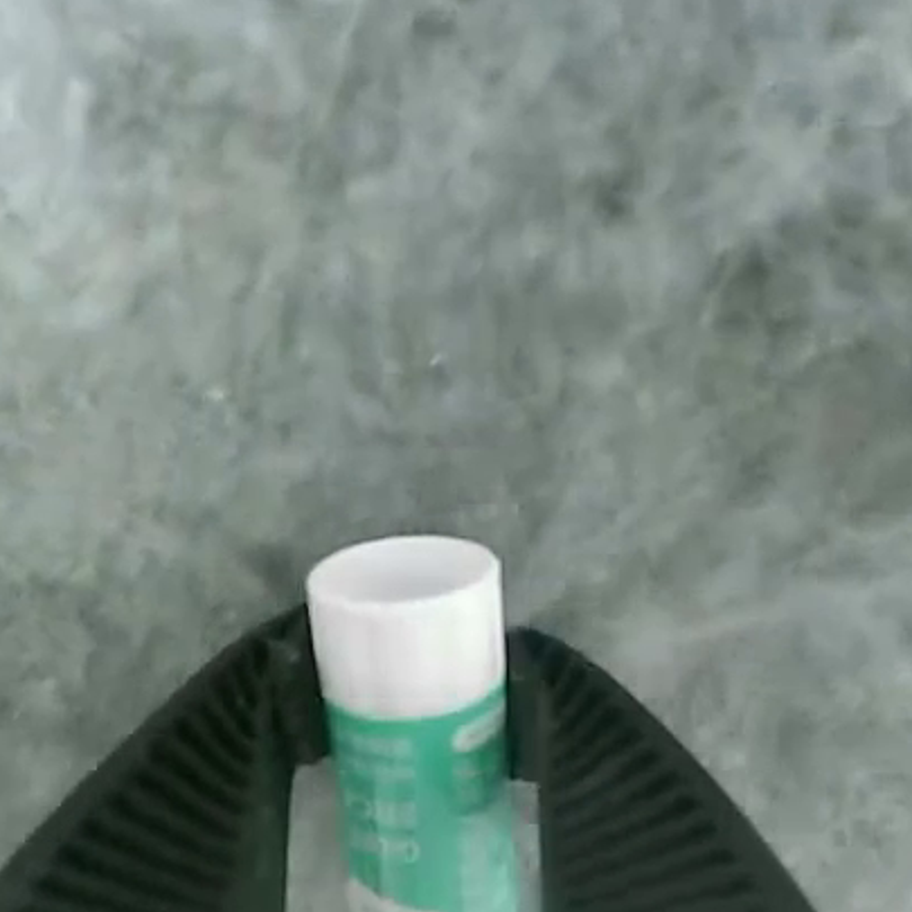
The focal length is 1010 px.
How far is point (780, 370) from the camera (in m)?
0.116
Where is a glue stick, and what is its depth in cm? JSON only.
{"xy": [404, 611], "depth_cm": 10.4}
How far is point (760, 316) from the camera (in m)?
0.114
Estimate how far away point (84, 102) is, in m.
0.103
